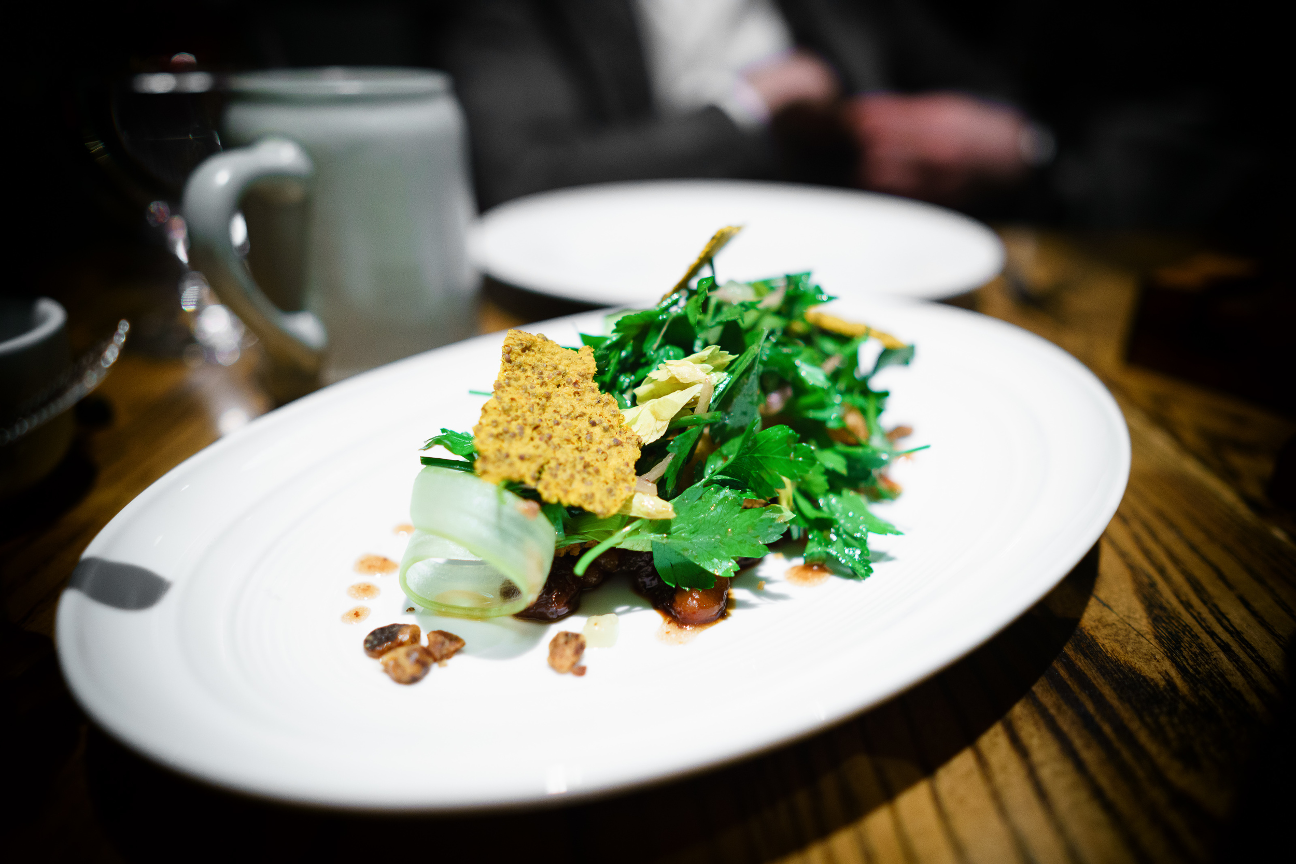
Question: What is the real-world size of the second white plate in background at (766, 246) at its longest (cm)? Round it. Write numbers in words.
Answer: thirty centimetres

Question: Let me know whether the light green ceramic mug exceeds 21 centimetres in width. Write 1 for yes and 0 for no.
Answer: 0

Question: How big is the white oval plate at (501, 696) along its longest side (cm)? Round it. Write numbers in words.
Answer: twenty-five centimetres

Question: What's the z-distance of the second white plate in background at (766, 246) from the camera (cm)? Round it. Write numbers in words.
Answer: forty-six centimetres

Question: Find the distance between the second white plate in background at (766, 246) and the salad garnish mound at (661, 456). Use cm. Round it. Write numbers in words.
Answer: twenty-seven centimetres

